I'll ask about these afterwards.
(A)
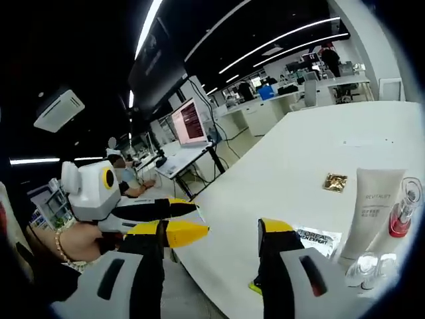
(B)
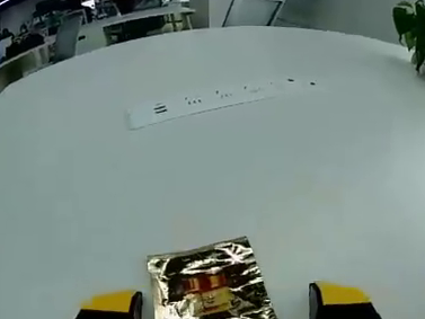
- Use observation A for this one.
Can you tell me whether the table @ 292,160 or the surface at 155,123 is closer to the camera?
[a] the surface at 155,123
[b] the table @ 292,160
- b
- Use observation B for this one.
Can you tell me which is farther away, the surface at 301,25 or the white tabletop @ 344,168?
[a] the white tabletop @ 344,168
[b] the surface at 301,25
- b
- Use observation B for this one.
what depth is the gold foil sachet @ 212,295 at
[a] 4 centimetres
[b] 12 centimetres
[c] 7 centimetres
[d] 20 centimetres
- b
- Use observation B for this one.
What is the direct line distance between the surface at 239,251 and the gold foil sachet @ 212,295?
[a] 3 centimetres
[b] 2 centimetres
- a
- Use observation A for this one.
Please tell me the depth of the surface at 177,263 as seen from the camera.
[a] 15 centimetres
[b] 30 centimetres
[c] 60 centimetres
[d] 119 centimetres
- b
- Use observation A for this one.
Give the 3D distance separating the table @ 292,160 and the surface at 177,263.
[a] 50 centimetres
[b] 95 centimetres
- a
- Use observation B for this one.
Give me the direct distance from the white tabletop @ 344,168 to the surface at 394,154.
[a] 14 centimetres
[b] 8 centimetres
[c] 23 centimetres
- b
